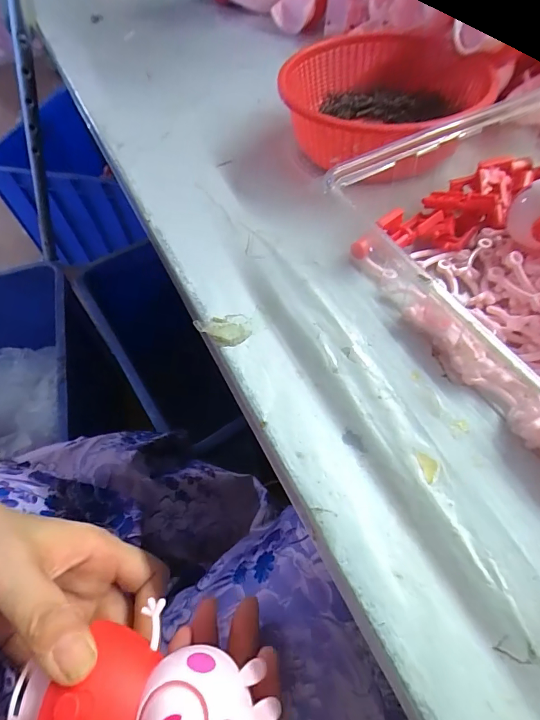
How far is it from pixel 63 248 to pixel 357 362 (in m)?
1.373

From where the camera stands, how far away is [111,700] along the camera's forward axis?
162 millimetres

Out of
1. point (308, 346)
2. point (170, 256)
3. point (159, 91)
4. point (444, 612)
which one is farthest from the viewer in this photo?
point (159, 91)

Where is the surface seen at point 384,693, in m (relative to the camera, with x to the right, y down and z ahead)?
(0.052, 0.153, 0.188)

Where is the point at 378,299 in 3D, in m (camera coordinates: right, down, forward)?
(0.058, -0.032, 0.218)

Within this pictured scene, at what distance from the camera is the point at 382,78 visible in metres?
0.321

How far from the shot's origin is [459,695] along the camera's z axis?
0.129 metres

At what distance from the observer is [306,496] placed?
6.52 inches

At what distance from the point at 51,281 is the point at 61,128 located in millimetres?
346

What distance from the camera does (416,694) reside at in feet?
0.427

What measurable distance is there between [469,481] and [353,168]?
0.159 metres

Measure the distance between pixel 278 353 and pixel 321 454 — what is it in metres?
0.056

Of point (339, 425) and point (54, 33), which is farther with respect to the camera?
point (54, 33)

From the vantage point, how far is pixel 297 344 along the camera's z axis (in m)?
0.206

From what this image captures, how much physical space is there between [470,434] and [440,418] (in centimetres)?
1.3

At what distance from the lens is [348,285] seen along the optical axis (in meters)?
0.226

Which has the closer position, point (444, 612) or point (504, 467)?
point (444, 612)

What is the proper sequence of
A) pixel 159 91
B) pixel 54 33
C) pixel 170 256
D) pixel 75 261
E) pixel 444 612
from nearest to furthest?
pixel 444 612 → pixel 170 256 → pixel 159 91 → pixel 54 33 → pixel 75 261

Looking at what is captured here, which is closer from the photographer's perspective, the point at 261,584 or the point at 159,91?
the point at 261,584

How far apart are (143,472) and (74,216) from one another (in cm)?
105.6

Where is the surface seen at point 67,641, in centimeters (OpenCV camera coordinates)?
(-8.2, 11.4, 16.6)

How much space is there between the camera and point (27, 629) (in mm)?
169

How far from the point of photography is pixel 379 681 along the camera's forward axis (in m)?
0.187
